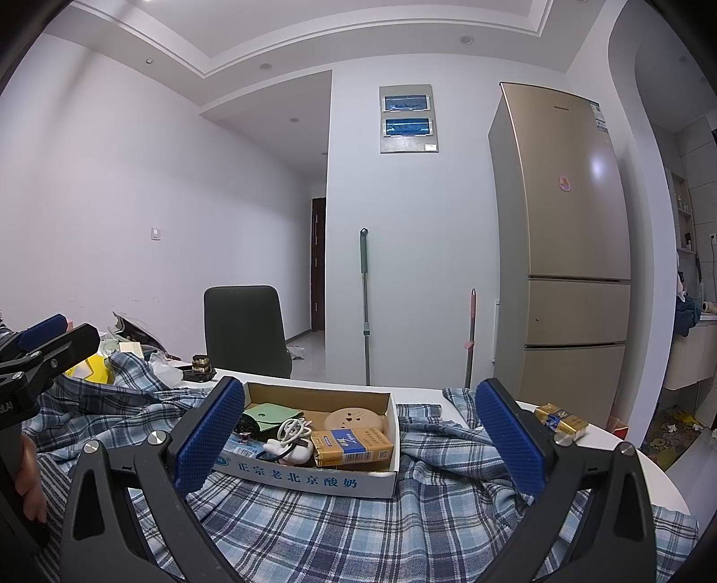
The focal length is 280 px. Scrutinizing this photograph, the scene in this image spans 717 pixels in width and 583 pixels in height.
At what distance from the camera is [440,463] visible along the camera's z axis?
0.25 meters

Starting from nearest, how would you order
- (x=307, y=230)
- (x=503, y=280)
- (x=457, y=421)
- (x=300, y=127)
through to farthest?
(x=457, y=421) → (x=503, y=280) → (x=300, y=127) → (x=307, y=230)

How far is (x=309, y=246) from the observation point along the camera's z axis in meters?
4.34

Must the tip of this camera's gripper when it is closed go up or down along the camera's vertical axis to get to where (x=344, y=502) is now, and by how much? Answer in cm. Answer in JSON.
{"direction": "down", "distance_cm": 16.3}

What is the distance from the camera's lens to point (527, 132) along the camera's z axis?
757 millimetres

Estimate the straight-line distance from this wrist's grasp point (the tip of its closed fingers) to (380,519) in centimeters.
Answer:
18.0

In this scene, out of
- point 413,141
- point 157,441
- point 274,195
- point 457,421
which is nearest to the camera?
point 157,441

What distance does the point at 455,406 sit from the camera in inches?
16.90

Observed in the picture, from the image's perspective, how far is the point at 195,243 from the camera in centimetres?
200.2

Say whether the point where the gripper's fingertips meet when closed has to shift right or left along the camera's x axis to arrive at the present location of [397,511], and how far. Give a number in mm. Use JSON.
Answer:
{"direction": "right", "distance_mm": 37}

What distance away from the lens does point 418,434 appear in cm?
33.2

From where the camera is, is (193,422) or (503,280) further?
(503,280)

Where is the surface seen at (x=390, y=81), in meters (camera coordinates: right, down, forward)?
(0.212, -1.381, 1.334)

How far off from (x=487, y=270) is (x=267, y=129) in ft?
8.10

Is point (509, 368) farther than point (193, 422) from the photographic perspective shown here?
Yes

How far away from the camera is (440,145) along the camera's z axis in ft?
4.31

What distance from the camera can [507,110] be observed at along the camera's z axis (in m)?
0.78

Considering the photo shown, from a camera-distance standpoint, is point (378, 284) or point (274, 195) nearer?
point (378, 284)

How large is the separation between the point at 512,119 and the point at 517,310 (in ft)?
2.51

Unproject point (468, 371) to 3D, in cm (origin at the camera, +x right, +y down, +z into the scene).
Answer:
(46.7, 30.4, 106.7)

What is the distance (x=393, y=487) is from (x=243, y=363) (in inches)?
43.07

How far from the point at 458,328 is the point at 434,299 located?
0.20m

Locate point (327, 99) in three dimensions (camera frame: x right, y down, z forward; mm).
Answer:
(-252, -1672, 1851)

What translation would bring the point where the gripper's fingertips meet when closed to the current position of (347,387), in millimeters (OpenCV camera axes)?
(-22, 139, 402)

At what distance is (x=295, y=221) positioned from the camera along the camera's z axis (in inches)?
149.94

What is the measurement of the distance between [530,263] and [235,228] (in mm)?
2574

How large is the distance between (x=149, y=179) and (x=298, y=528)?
85.95 inches
